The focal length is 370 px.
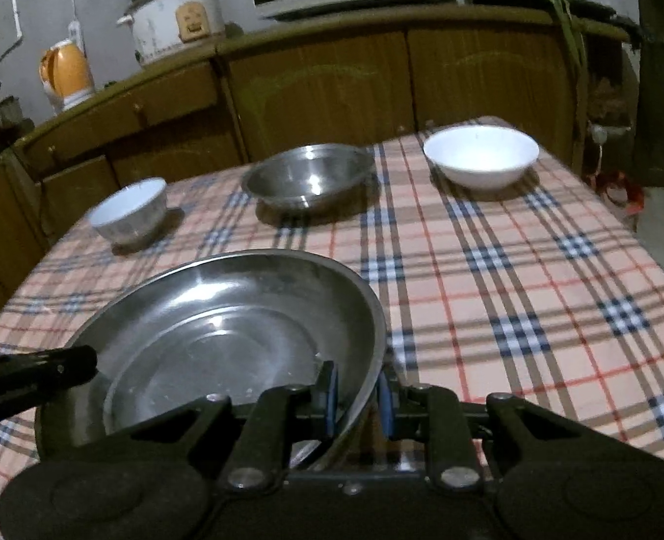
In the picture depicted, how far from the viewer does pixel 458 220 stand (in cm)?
38.2

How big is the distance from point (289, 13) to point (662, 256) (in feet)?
4.249

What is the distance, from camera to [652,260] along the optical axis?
255 mm

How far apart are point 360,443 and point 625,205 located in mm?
1123

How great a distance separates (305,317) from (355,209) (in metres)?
0.262

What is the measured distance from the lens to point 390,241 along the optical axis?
1.218 ft

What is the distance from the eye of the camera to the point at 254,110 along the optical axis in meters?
0.714

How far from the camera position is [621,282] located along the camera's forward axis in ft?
0.819

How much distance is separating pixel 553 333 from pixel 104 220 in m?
0.567

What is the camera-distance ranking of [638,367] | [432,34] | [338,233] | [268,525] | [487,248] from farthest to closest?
1. [432,34]
2. [338,233]
3. [487,248]
4. [638,367]
5. [268,525]

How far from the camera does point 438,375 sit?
0.232 m

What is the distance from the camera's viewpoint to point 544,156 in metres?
0.472

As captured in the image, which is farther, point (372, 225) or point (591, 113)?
point (591, 113)

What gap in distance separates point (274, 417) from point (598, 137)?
0.846 metres

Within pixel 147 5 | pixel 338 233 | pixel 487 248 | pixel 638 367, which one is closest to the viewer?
pixel 638 367

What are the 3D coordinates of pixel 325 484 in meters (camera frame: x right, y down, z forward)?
(-0.001, 0.036, 0.053)

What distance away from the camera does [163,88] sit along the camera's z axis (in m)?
0.667

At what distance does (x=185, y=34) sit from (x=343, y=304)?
0.920 m

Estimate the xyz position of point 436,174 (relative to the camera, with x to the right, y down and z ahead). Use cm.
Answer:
(14.4, -13.3, 48.2)

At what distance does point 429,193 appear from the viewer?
17.33 inches

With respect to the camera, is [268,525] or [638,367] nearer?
[268,525]

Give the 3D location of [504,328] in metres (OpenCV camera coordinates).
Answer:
(0.129, 0.044, 0.250)

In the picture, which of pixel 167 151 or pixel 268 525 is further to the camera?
pixel 167 151
